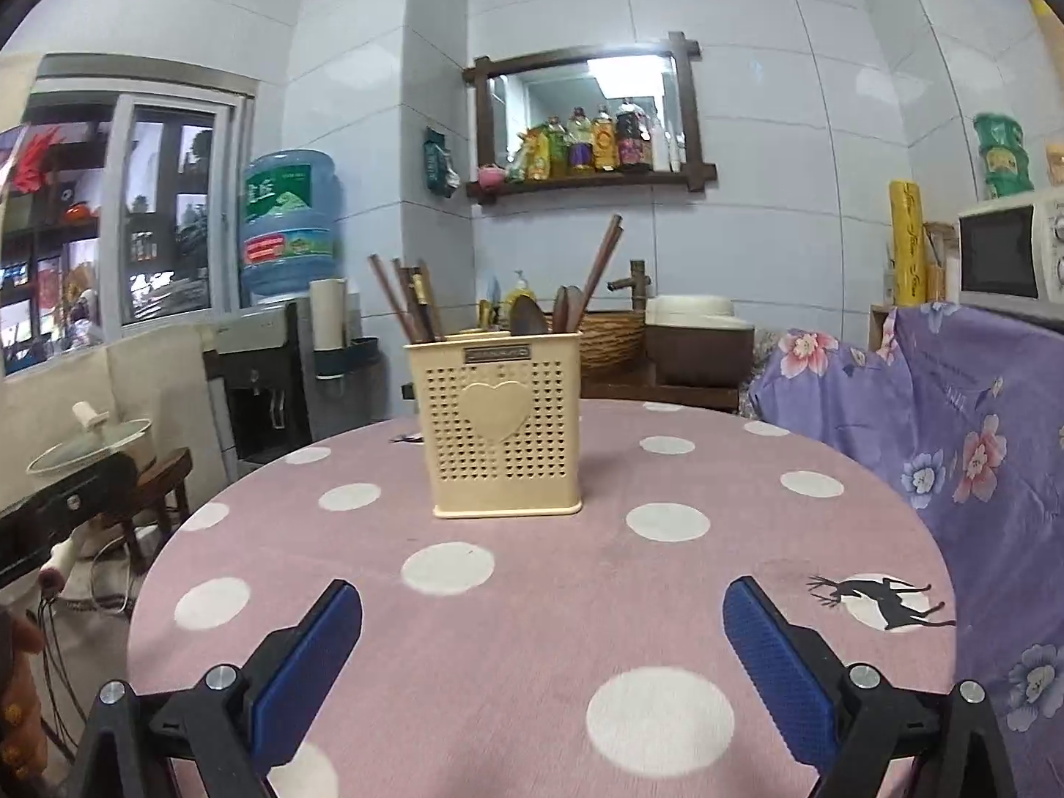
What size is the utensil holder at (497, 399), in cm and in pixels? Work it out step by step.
Actual size ≈ 13.0 cm
Edge pixels: (421, 427), (578, 422)
Apparent size = √((578 − 421)² + (427 − 422)²) = 157 px
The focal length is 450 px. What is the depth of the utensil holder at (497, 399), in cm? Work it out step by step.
Distance = focal length × actual size ÷ apparent size = 450 × 13.0 ÷ 157 = 37.3 cm
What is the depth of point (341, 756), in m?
0.159
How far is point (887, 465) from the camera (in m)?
0.699
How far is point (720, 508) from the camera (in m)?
0.380
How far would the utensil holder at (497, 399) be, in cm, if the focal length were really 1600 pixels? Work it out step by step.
Distance = focal length × actual size ÷ apparent size = 1600 × 13.0 ÷ 157 = 132.5 cm
